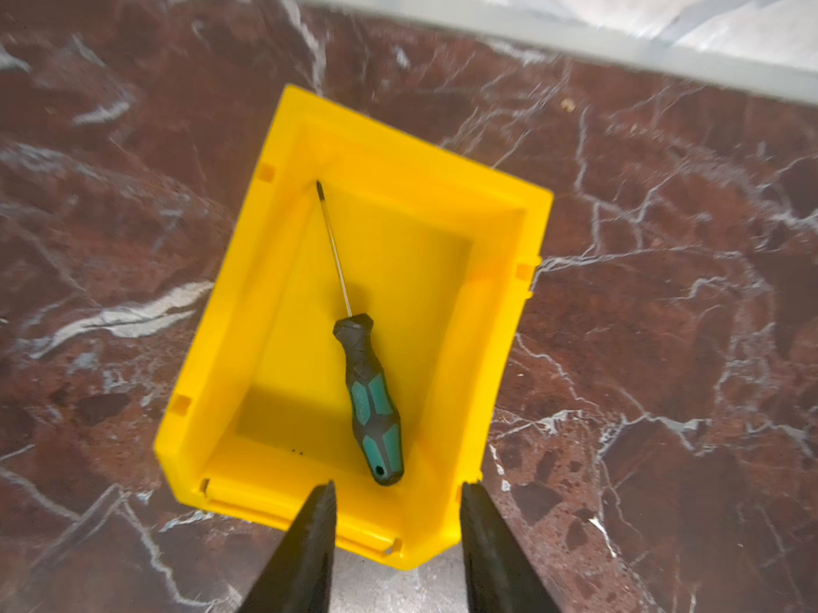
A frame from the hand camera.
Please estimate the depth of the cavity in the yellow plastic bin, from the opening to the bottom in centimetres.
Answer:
7.5
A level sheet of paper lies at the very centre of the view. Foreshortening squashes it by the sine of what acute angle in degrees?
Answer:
82
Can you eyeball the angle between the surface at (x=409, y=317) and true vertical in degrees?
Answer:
90
